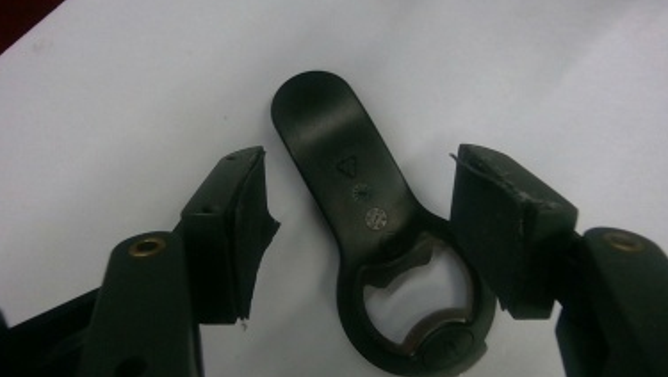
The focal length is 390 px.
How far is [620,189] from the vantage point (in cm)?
12.2

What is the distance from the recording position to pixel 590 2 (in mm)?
132

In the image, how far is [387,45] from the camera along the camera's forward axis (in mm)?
127

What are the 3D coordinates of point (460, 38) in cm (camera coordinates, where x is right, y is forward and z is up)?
(4.2, 12.9, 5.0)

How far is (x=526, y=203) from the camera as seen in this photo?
0.070m

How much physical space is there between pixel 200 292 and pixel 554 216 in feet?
0.217

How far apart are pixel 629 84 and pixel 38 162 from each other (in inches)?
7.64

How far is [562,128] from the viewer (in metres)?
0.125

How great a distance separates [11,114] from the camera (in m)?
0.123

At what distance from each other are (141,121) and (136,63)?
0.066ft

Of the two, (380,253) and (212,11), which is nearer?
(380,253)

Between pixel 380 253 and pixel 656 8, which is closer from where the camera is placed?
pixel 380 253

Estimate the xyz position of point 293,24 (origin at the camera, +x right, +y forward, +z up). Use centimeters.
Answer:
(-1.4, 12.8, 5.5)

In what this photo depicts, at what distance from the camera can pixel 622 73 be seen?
0.129 m

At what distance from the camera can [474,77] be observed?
12.7 cm

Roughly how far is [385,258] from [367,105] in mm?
49

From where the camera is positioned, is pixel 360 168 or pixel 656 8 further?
pixel 656 8

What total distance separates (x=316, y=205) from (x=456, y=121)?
2.07 inches

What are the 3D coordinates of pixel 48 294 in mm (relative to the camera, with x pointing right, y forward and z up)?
(-86, 116, -32)

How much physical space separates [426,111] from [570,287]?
7.2cm

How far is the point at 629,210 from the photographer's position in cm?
12.1
